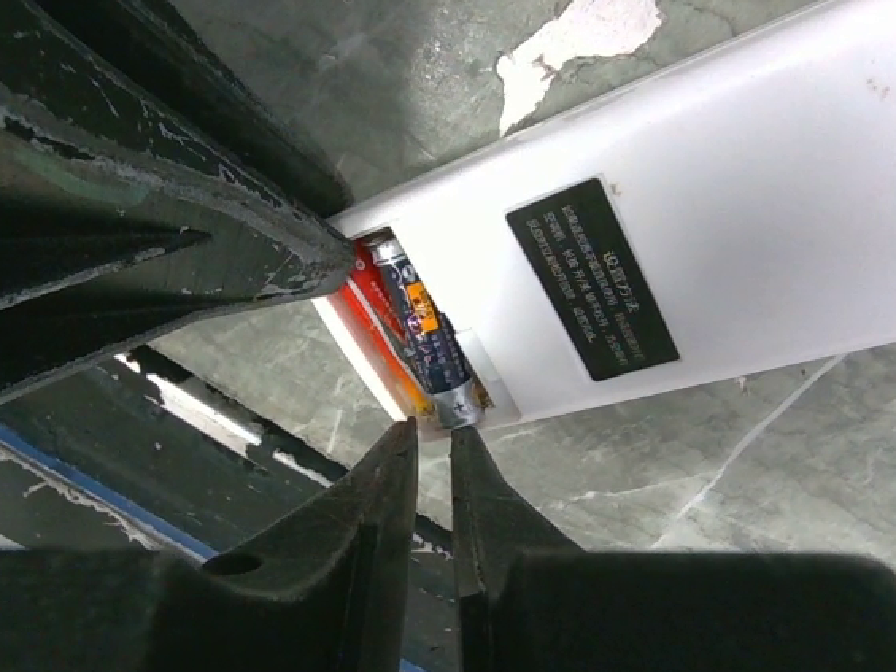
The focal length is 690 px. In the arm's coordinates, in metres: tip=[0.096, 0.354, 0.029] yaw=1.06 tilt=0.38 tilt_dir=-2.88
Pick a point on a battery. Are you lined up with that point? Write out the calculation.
Battery: pixel (424, 340)
Where the gripper would land: (455, 387)
Error right in the image ≈ -0.001 m
Error up in the image ≈ 0.024 m
Image right, in the arm's axes = (cos(yaw), sin(yaw)) = (cos(1.06), sin(1.06)) = (0.489, 0.872)
Image up, in the arm's axes = (-sin(yaw), cos(yaw)) = (-0.872, 0.489)
Move = error right * image right + error up * image up = -0.001 * (0.489, 0.872) + 0.024 * (-0.872, 0.489) = (-0.021, 0.011) m
New position = tip + move = (0.096, 0.354) + (-0.021, 0.011) = (0.075, 0.365) m
Length of the move = sqrt((-0.021)^2 + 0.011^2) = 0.024 m
Lined up (within 0.02 m)? 0.024 >= 0.02, so no
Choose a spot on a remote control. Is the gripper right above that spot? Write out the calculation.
Remote control: pixel (788, 242)
Where the gripper would land: (455, 387)
Error right in the image ≈ 0.060 m
Error up in the image ≈ 0.053 m
Image right, in the arm's axes = (cos(yaw), sin(yaw)) = (cos(1.06), sin(1.06)) = (0.489, 0.872)
Image up, in the arm's axes = (-sin(yaw), cos(yaw)) = (-0.872, 0.489)
Move = error right * image right + error up * image up = 0.060 * (0.489, 0.872) + 0.053 * (-0.872, 0.489) = (-0.017, 0.078) m
New position = tip + move = (0.096, 0.354) + (-0.017, 0.078) = (0.079, 0.432) m
Length of the move = sqrt((-0.017)^2 + 0.078^2) = 0.080 m
Lined up (within 0.02 m)? 0.080 >= 0.02, so no
